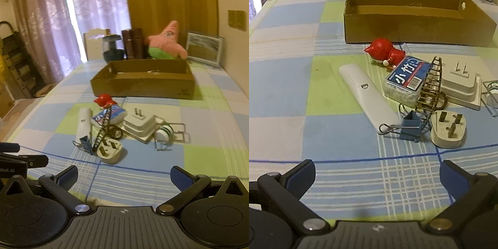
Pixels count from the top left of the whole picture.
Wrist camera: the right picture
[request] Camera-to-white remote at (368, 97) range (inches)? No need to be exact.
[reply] The depth is 12in.
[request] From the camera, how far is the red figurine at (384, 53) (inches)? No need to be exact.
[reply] 14in.
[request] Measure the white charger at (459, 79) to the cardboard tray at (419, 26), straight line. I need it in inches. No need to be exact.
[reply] The distance is about 6in.
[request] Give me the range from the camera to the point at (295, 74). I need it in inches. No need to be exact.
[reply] It's 14in away.
